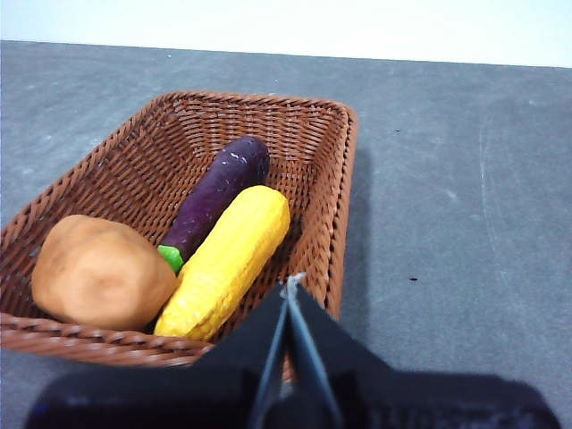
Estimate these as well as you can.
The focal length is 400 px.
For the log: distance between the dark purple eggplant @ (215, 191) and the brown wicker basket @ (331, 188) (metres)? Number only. 0.084
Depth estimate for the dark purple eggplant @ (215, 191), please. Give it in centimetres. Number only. 28.9
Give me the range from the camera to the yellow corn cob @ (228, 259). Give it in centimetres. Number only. 22.9
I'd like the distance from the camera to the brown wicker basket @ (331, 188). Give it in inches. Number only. 10.6
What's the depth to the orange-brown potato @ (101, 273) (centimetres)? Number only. 18.7
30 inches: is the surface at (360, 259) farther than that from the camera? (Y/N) N
